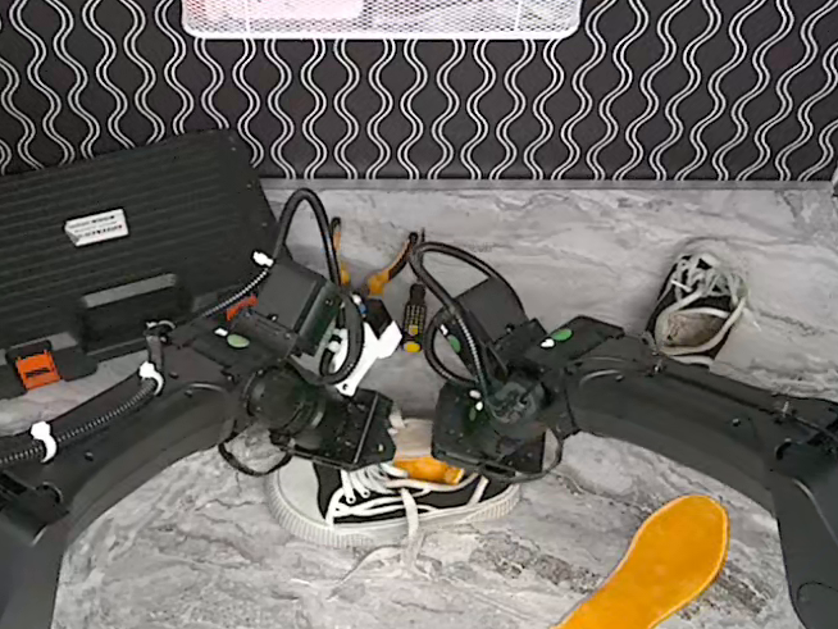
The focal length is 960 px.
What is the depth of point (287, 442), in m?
0.769
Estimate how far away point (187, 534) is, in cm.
93.7
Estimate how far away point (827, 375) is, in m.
1.052
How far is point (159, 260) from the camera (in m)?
1.069
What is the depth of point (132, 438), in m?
0.554
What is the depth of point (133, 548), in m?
0.925
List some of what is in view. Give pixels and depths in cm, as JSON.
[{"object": "black plastic tool case", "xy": [49, 269], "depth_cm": 105.7}]
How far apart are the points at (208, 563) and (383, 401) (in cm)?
27.2
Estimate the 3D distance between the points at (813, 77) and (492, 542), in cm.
68.3
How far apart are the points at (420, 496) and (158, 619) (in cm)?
26.8
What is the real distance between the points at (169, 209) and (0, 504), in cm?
64.6
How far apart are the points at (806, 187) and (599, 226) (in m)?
0.293
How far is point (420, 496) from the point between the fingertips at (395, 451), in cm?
4.8
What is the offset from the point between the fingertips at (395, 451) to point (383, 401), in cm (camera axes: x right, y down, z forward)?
-1.4, -5.7, -9.0
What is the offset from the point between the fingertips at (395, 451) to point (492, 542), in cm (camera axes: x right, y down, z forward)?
9.8, 9.9, 5.9
